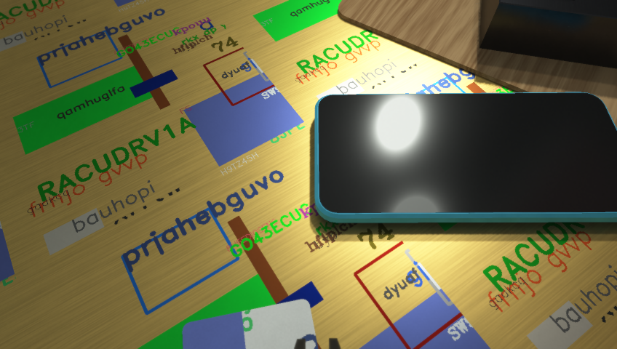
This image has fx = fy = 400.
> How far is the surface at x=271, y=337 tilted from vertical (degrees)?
about 90°
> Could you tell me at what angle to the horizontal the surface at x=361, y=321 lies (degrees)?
about 0°
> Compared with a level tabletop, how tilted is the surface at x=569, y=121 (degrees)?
about 0°
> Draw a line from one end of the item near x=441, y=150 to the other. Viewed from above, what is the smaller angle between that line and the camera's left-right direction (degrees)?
about 0°
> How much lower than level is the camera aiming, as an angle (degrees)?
about 59°
